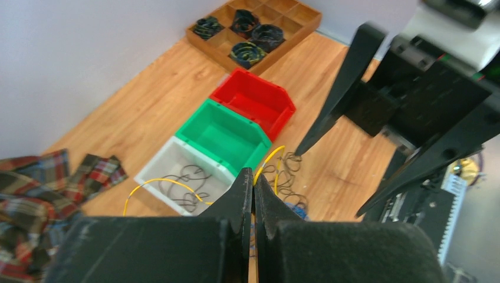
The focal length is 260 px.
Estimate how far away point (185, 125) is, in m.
0.556
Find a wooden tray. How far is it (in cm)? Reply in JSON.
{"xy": [289, 14], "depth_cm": 81.2}
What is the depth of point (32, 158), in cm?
58.3
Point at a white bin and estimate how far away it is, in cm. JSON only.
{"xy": [177, 160], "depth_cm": 59.3}
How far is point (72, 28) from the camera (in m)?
0.529
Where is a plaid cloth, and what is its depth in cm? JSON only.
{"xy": [42, 194], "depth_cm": 52.6}
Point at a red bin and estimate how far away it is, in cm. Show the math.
Pixel: (252, 96)
Edge pixels: (226, 79), (286, 121)
Apparent size = sqrt((286 - 226)^2 + (121 - 79)^2) = 73 px
Physical size ≈ 18.1 cm
Depth = focal length * physical size / apparent size = 260 * 18.1 / 73 = 64.5 cm
